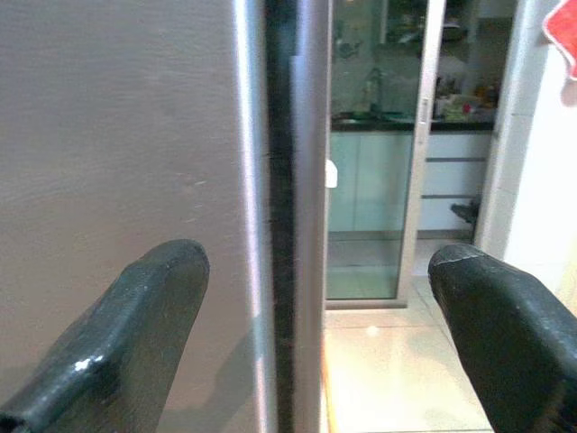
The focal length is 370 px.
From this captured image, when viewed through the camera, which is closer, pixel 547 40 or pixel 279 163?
pixel 279 163

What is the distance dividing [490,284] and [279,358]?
0.15 meters

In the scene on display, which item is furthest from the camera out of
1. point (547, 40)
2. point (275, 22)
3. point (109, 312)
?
point (547, 40)

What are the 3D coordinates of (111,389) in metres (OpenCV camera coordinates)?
(-0.028, 0.027, 0.058)

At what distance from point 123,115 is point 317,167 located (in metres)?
0.08

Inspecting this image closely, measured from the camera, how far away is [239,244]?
16.9cm

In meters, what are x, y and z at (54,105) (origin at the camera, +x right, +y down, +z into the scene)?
(-0.090, -0.042, 0.138)

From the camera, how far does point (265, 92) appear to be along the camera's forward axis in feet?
0.49

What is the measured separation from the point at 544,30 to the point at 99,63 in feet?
4.35

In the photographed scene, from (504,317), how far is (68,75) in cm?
15.6

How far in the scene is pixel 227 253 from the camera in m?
0.17

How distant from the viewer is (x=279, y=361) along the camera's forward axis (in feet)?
0.68

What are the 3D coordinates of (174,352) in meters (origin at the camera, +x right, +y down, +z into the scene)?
(-0.026, 0.030, 0.081)

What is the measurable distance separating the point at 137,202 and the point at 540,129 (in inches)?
51.93

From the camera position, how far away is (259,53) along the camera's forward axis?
0.466 ft

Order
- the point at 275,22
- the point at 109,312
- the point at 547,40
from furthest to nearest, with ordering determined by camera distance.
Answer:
1. the point at 547,40
2. the point at 275,22
3. the point at 109,312

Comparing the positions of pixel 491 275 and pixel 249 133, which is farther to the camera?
pixel 249 133

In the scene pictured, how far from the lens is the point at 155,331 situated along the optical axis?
0.227 feet

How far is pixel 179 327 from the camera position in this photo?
0.08m

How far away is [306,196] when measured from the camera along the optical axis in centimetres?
16.9

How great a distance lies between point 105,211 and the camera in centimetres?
15.7

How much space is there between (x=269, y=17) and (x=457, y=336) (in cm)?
12.5

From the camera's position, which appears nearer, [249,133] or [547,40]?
[249,133]
